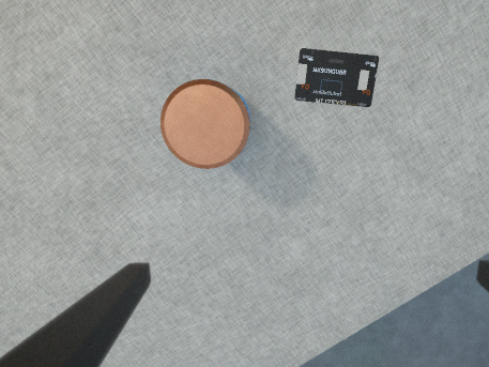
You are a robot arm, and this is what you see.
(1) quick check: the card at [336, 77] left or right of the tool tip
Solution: right
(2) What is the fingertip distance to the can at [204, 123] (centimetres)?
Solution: 16.7
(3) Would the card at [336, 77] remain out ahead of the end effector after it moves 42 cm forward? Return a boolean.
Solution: false
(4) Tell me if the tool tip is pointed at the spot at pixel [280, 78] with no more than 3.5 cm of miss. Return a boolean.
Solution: false
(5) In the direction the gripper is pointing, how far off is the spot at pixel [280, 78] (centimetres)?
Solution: 27.8
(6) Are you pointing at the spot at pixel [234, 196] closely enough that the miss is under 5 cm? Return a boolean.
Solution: false
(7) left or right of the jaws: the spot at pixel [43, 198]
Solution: left
